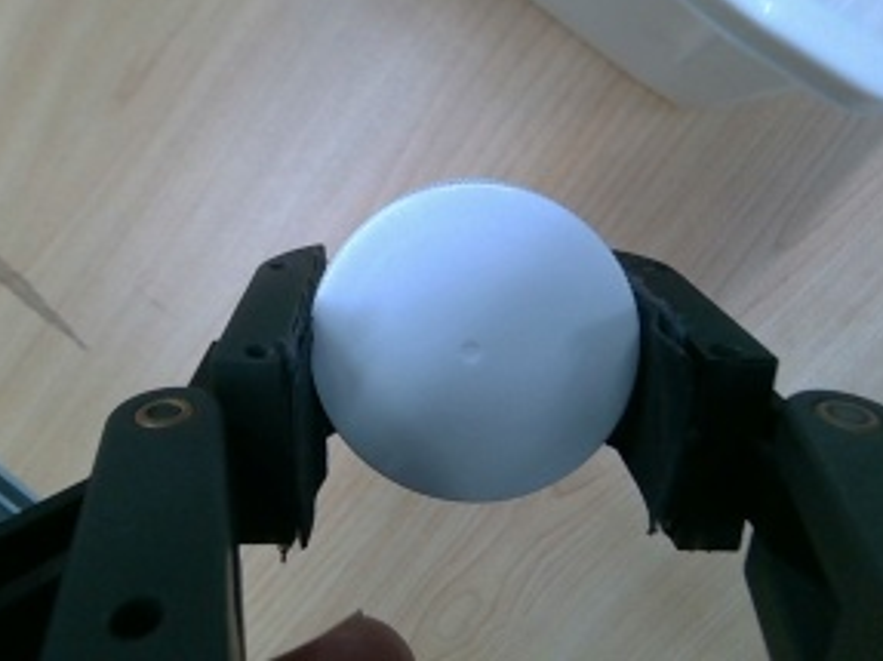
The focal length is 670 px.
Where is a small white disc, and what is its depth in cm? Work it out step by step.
Location: (478, 315)
Edge pixels: (315, 341), (638, 341)
Apparent size = 638 - 315 = 323 px
Real size ≈ 4.4 cm
Distance = focal length * real size / apparent size = 670 * 4.4 / 323 = 9.1 cm
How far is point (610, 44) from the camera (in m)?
0.204
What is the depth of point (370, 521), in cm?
26.5
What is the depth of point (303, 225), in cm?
25.1
